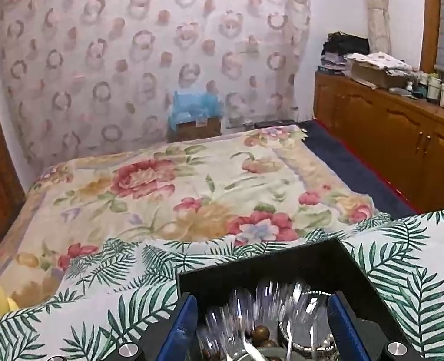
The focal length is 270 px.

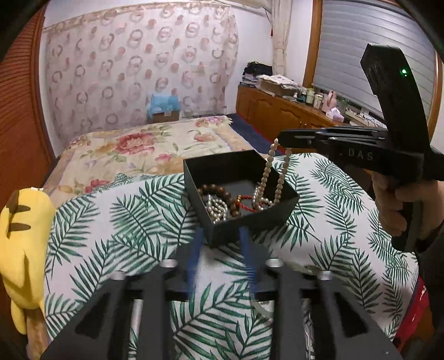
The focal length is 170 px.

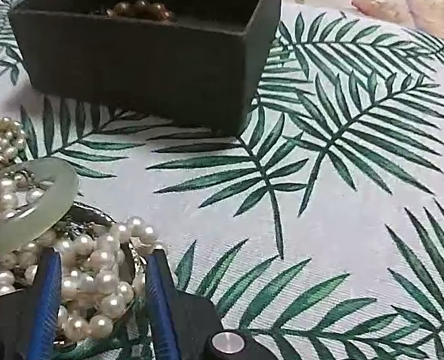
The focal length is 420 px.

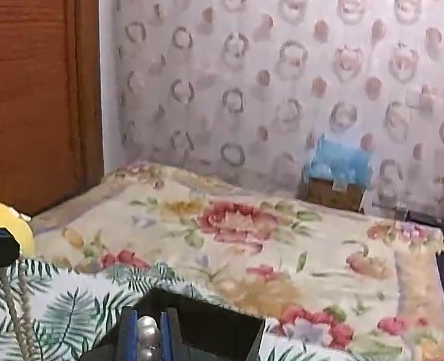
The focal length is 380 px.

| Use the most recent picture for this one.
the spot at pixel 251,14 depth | 199 cm |
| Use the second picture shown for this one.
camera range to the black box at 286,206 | 21 cm |
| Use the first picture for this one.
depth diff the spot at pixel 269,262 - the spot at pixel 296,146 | -100 cm |
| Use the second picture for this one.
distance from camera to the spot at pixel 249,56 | 173 cm |
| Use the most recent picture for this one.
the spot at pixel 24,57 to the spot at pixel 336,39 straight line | 156 cm |
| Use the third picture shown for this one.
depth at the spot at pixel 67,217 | 15 cm |
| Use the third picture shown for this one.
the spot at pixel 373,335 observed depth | 14 cm |
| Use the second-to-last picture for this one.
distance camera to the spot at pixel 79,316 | 13 cm |
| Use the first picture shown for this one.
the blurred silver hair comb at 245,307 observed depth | 18 cm |
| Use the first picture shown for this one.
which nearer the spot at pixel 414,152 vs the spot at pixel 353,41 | The spot at pixel 414,152 |
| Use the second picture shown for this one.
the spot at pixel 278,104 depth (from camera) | 152 cm |
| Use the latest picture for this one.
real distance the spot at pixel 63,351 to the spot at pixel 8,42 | 102 cm |
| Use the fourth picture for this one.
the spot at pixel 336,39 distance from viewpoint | 191 cm |
